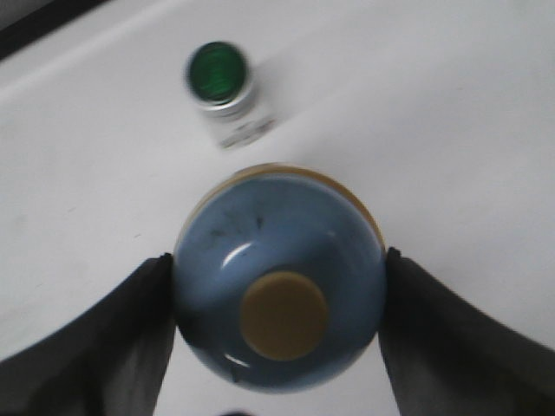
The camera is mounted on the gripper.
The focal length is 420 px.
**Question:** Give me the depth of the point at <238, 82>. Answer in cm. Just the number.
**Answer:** 17

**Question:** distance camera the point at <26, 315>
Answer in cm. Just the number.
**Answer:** 24

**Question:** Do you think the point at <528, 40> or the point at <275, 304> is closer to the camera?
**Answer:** point at <275, 304>

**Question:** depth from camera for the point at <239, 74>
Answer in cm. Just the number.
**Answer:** 17

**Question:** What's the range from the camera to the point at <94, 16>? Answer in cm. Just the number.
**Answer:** 25

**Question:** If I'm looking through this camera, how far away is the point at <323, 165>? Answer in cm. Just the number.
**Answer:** 25

